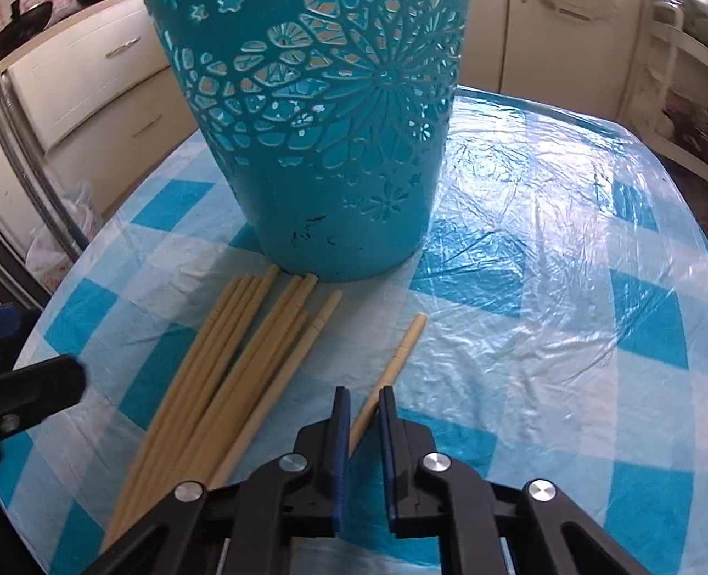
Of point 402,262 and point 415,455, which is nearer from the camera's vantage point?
point 415,455

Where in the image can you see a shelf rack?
(695, 102)

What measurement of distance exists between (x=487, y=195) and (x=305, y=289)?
0.460 ft

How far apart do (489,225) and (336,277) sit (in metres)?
0.103

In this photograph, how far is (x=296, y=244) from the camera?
0.483 ft

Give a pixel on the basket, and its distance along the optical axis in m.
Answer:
(326, 112), 0.092 m

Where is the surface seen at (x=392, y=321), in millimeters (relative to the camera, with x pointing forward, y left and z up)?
(159, -18, -16)

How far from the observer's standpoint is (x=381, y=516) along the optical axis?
0.107 meters

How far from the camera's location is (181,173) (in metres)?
0.259

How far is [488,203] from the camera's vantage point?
0.209 metres

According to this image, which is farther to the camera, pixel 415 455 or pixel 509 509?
pixel 415 455

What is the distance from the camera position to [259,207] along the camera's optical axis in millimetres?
130

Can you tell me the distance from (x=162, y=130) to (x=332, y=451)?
1.416 meters

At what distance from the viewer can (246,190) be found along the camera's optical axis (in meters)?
0.124

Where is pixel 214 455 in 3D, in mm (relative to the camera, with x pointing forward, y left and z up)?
(118, 58, -68)

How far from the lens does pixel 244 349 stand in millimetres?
152

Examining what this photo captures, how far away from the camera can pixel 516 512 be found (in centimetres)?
6.0

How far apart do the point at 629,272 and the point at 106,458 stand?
32.2 centimetres

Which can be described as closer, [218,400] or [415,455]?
[415,455]
